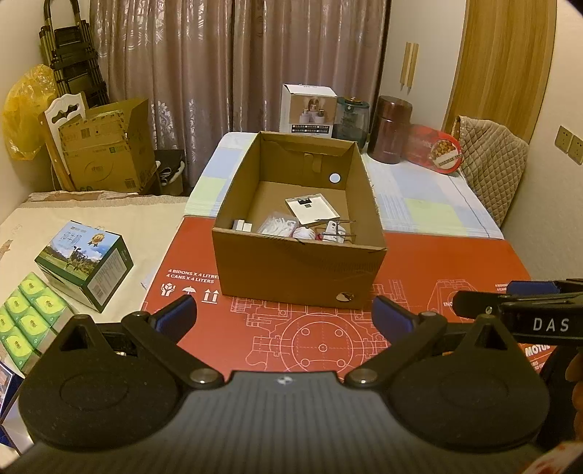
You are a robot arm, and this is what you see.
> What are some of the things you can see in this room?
Cardboard boxes, a table, curtains, a folded chair, a yellow bag and a quilted item
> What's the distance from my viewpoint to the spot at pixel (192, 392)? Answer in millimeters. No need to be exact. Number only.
53
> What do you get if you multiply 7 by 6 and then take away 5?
37
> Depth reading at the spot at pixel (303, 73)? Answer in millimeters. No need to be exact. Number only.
1399
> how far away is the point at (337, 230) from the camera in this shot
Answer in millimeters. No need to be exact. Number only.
498
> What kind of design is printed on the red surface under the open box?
It has fine line drawings, including circular shapes, printed on the red.
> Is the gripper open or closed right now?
The gripper is open, with a wide gap between its two dark fingers.
